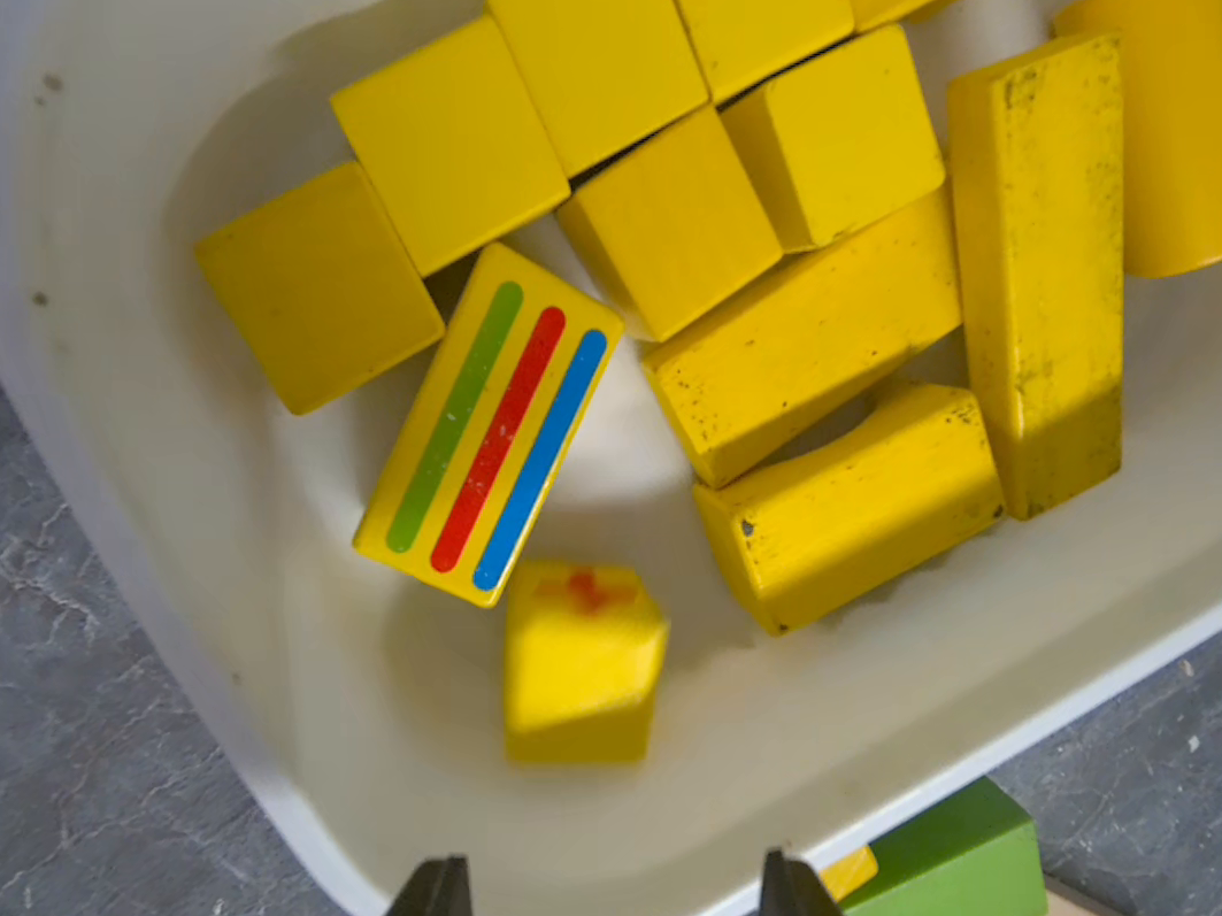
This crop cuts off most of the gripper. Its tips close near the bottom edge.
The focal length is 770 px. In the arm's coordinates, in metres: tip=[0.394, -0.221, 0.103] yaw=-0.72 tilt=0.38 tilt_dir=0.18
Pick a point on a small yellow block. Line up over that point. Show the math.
Small yellow block: at (582, 669)
Going straight down, the gripper lands at: (538, 700)
Offset right in the image ≈ 0.009 m
Offset up in the image ≈ 0.005 m
Image right, in the arm's axes = (cos(yaw), sin(yaw)) = (cos(-0.72), sin(-0.72)) = (0.752, -0.659)
Image up, in the arm's axes = (-sin(yaw), cos(yaw)) = (0.659, 0.752)
Move = offset right × image right + offset up × image up = 0.009 × (0.752, -0.659) + 0.005 × (0.659, 0.752) = (0.010, -0.002) m
New position = tip + move = (0.394, -0.221) + (0.010, -0.002) = (0.404, -0.223) m
Distance to move = √(0.010² + (-0.002)²) = 0.010 m
Lined up to begin with (within 0.02 m)? 0.010 < 0.02, so yes
